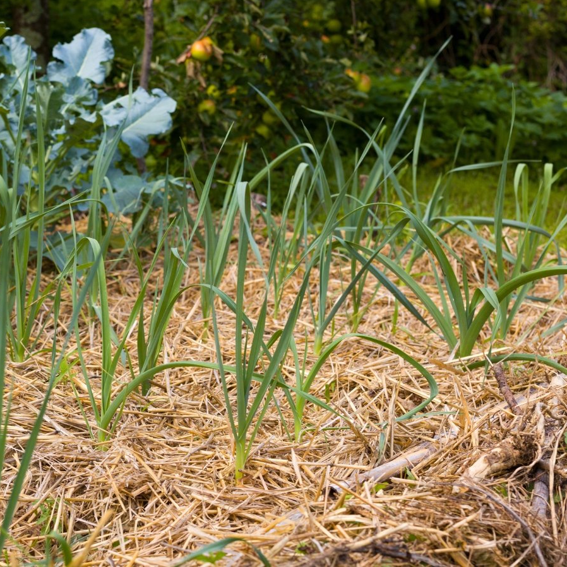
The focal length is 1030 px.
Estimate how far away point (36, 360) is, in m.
2.040
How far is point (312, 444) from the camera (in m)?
1.773
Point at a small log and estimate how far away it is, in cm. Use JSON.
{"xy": [402, 461], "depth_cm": 168.2}
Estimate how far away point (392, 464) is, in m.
1.673
